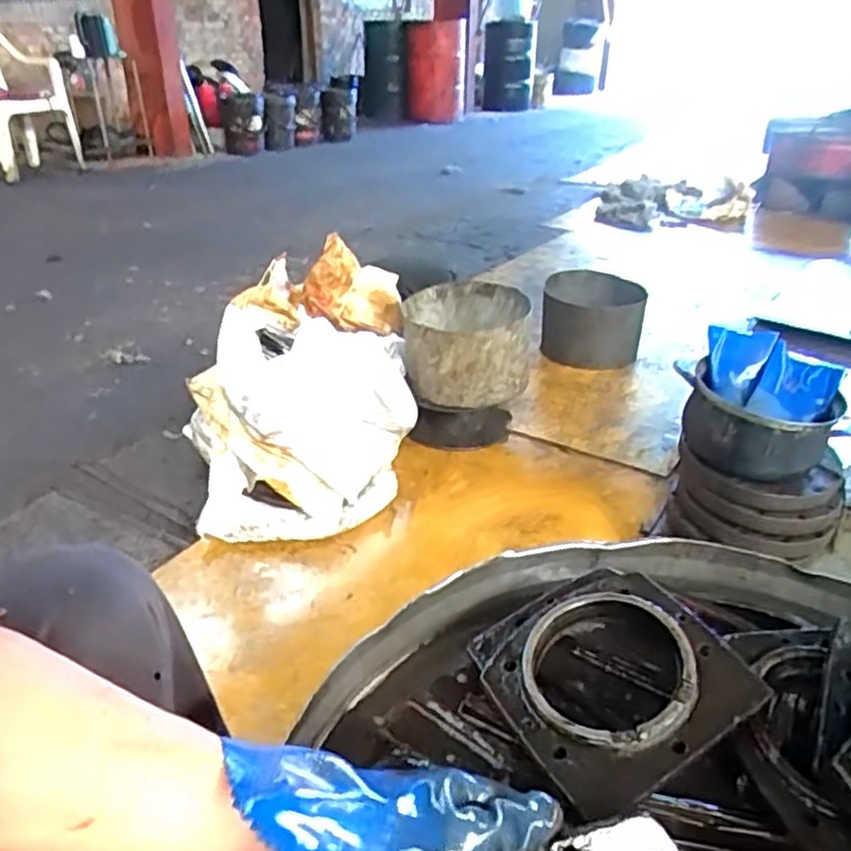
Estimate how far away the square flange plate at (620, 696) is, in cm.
51.7
